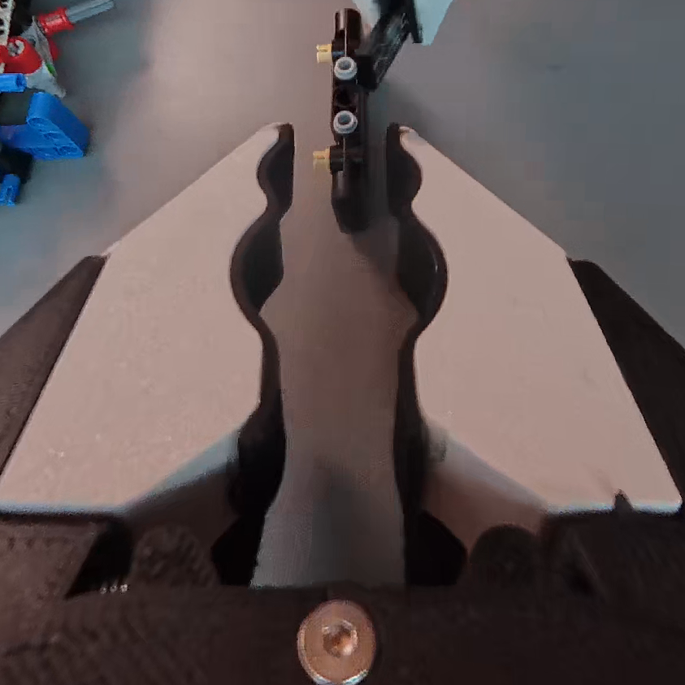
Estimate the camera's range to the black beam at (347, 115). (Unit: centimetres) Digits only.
14.5
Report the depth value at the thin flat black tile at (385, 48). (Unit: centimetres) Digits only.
13.3
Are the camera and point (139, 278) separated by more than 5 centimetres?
yes
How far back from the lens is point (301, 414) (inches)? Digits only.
6.5
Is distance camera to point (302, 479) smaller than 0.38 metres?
yes
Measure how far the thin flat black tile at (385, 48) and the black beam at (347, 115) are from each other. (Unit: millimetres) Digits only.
19
